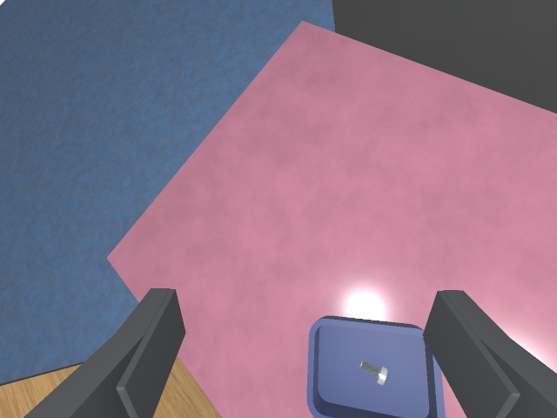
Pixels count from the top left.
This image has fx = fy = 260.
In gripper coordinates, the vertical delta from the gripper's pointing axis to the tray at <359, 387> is 260 millimeters down.
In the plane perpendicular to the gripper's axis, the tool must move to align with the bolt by 103 millimeters to the right and 232 millimeters down.
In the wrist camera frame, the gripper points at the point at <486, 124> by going up.
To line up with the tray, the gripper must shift right.
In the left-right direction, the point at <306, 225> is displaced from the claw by 28 millimeters to the right.
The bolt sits 312 millimeters from the camera.
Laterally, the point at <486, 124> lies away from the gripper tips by 273 millimeters to the right.
